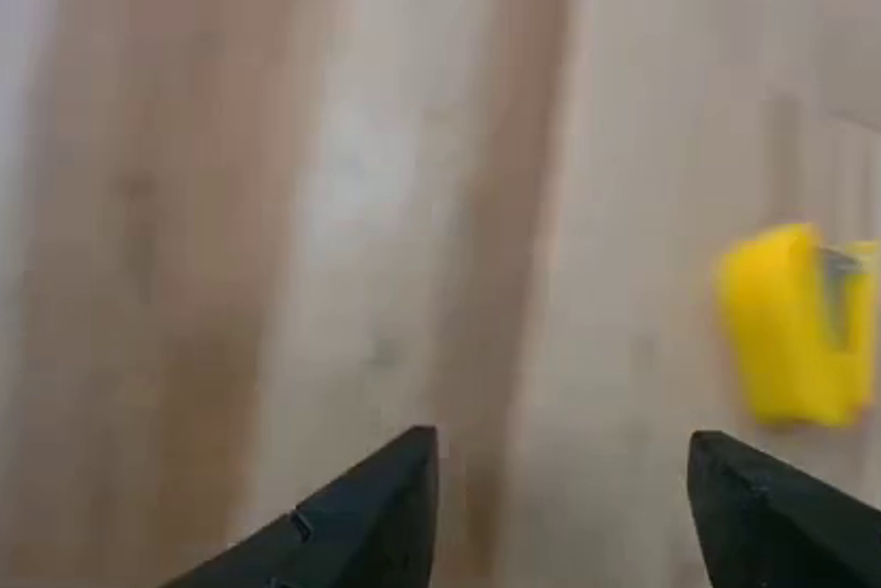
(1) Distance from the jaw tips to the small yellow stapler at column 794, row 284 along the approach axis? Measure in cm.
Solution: Estimated 3.4 centimeters.
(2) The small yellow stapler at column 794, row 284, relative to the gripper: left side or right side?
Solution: Right, I think.
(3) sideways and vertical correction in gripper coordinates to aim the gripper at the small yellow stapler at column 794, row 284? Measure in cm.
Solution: The gripper should go 4.6 centimeters right and 2.3 centimeters up.
